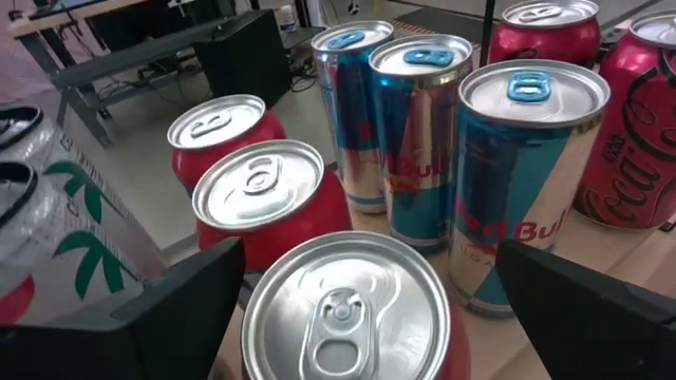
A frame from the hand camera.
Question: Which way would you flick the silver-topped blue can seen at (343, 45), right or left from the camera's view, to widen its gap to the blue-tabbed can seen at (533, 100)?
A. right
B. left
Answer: B.

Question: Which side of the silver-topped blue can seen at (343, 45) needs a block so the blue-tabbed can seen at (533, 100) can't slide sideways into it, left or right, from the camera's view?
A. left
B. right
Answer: B.

